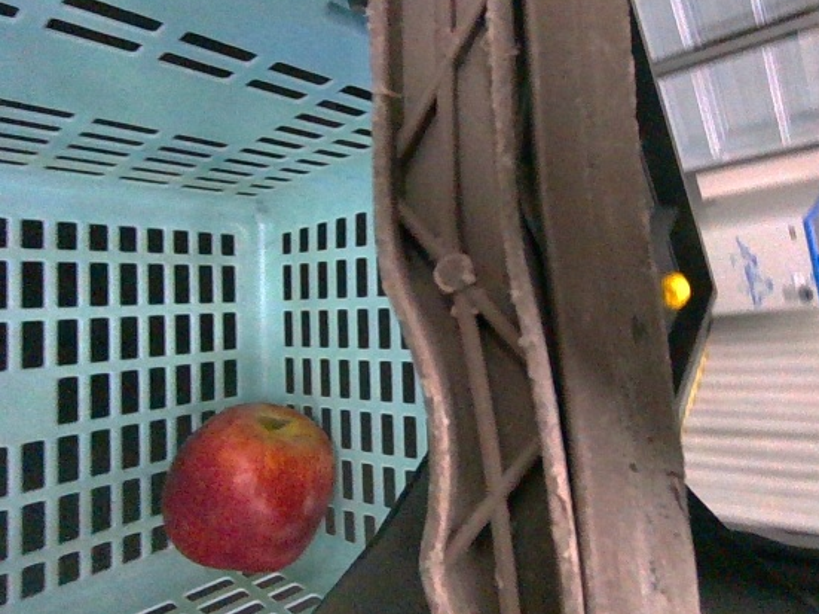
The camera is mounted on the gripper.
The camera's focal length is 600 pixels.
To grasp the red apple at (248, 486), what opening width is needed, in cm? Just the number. 8.0
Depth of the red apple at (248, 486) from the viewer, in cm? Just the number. 28.0
